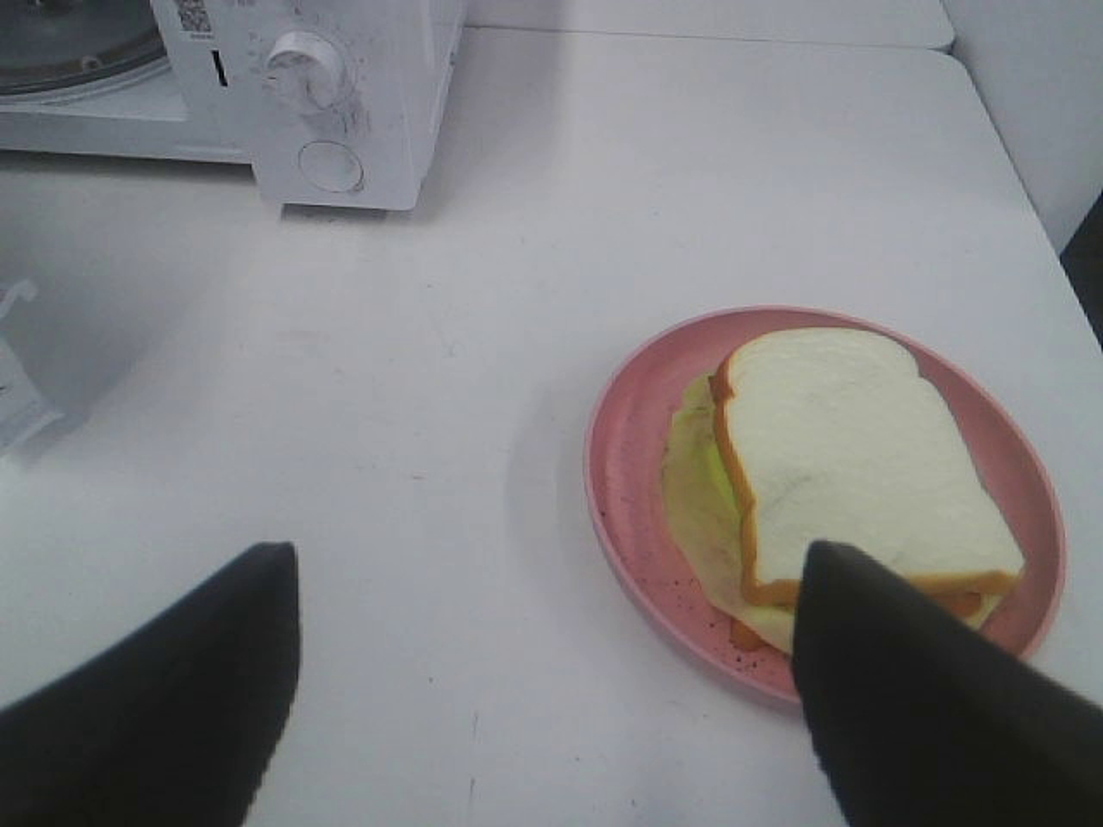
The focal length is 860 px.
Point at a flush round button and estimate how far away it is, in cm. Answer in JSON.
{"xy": [331, 164], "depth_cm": 49.3}
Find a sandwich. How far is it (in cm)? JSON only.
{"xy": [817, 435], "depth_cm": 37.1}
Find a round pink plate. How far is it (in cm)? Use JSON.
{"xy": [626, 440], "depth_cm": 42.1}
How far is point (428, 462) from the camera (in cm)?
42.2
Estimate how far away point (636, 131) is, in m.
0.602
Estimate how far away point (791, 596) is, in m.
0.338
